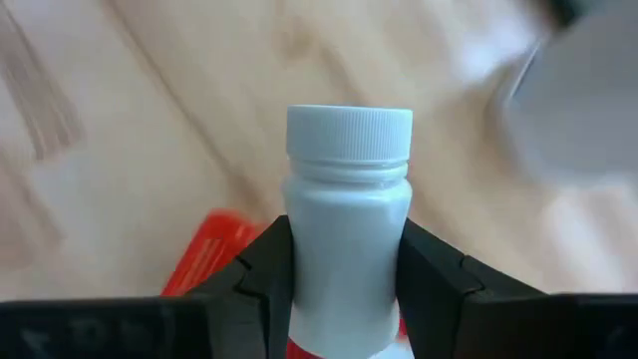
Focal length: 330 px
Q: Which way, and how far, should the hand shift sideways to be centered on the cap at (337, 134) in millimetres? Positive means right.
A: -5
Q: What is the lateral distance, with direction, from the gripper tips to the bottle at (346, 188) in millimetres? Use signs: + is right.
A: -3
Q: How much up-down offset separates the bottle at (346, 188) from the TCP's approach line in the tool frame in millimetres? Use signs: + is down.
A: -26
